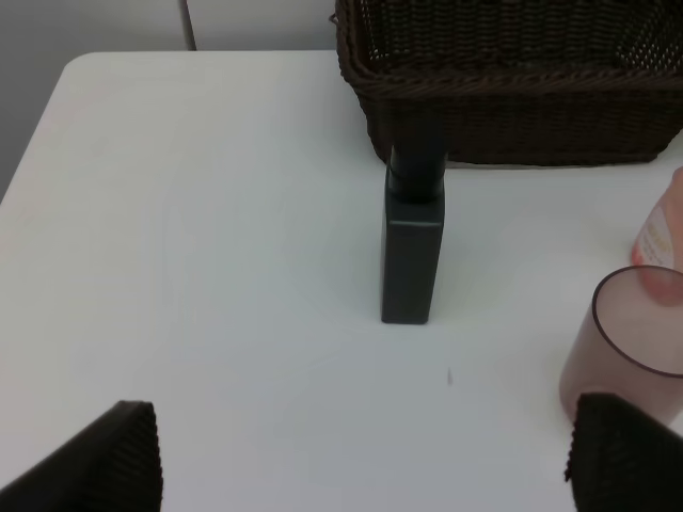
**Question:** Is the pump bottle near (x=412, y=245) less than 800 millimeters from the camera?
[1] No
[2] Yes
**Answer:** 2

**Question:** Tell me which of the cup near (x=631, y=340) and point (x=364, y=273) sits nearer to the lens.
[1] the cup near (x=631, y=340)
[2] point (x=364, y=273)
**Answer:** 1

**Question:** Depth reading at point (x=667, y=166)?
[1] 542 millimeters
[2] 332 millimeters
[3] 885 millimeters
[4] 203 millimeters
**Answer:** 1

**Question:** Could you check if the dark brown basket near (x=511, y=96) is closer to the camera than 800 millimeters?
[1] No
[2] Yes
**Answer:** 2

